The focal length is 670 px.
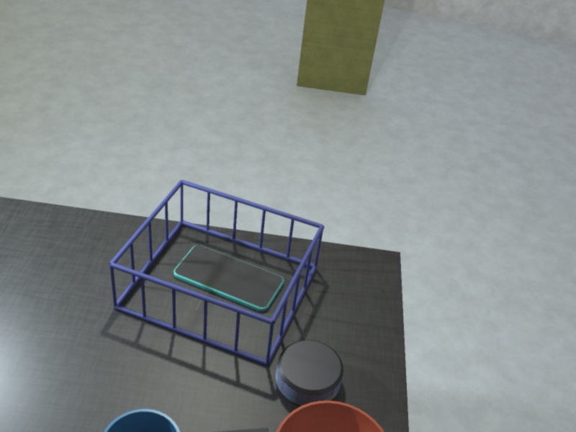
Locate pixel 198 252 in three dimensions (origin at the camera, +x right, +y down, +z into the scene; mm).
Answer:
(-138, 56, 1029)

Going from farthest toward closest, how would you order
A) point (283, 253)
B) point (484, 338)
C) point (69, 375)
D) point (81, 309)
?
1. point (484, 338)
2. point (283, 253)
3. point (81, 309)
4. point (69, 375)

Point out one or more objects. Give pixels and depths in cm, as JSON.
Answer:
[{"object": "phone", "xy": [229, 278], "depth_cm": 99.5}, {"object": "can", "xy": [309, 372], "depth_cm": 84.8}]

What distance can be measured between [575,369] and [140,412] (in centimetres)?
166.1

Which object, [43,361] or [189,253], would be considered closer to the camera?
[43,361]

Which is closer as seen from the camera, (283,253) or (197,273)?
(197,273)

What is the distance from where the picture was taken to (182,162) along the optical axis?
2601 millimetres

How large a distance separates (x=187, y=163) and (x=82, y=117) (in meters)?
0.525

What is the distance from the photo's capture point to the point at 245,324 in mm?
942

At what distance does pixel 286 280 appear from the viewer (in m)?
1.014

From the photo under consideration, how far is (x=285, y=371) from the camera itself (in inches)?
33.29

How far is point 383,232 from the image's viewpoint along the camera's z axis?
2.406 metres

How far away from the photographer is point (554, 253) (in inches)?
94.98

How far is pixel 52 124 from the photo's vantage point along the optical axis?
2703mm

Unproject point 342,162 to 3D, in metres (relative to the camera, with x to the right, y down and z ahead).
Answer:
(0.219, -0.216, 2.707)

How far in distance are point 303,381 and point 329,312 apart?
158mm

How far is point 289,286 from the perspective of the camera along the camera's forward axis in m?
0.880

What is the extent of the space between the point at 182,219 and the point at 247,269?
147 millimetres
